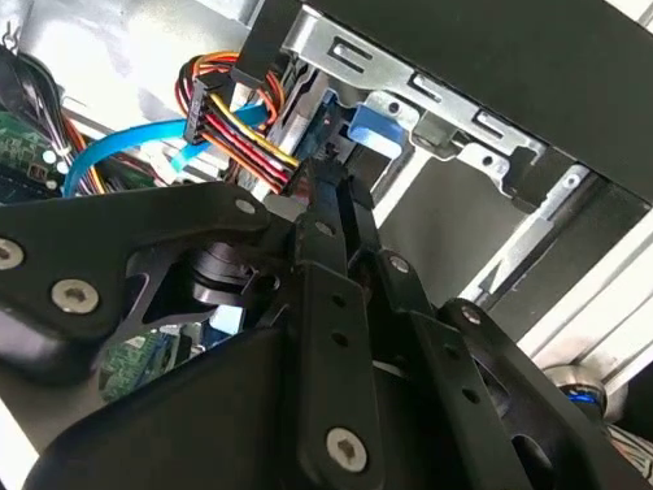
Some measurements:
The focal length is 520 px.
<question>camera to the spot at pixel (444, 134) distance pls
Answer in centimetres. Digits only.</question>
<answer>16.8</answer>
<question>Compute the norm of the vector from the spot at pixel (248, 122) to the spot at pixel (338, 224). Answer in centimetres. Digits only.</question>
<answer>10.1</answer>
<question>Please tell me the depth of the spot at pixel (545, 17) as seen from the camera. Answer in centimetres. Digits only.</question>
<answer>12.8</answer>
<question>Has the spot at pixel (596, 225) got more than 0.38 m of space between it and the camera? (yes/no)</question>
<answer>no</answer>
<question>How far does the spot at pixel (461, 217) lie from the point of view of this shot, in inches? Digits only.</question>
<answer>9.4</answer>
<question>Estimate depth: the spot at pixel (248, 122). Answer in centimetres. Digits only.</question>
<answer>20.9</answer>
